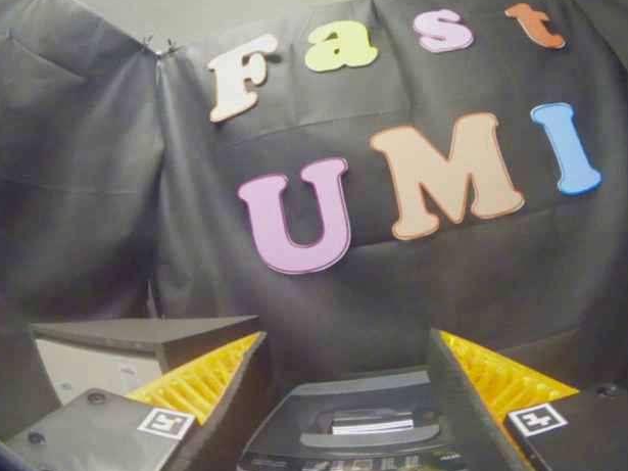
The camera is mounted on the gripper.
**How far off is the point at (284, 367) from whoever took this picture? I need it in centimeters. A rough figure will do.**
Roughly 77 centimetres.

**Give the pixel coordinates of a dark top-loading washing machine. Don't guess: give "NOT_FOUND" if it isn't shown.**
NOT_FOUND

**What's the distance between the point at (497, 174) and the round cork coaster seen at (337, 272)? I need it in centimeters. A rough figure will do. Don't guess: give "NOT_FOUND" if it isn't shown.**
NOT_FOUND

